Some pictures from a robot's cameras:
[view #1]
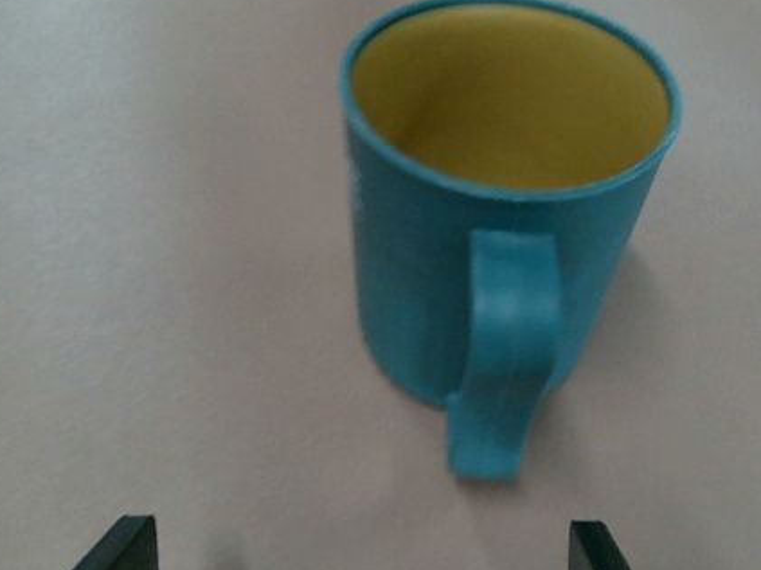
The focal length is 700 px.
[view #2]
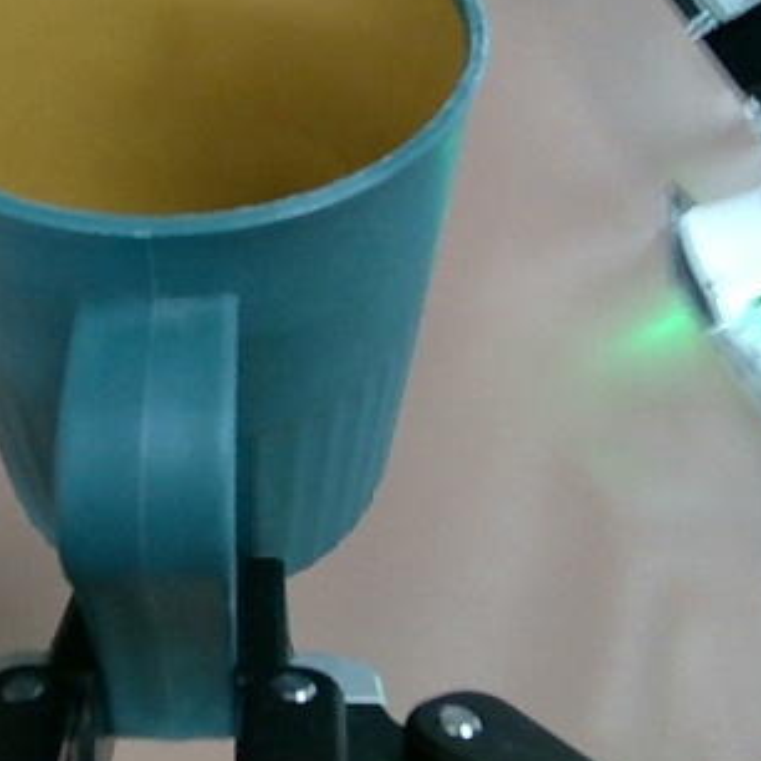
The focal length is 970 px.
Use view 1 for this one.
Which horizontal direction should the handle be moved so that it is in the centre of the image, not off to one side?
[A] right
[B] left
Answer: B
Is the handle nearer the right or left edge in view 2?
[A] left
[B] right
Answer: A
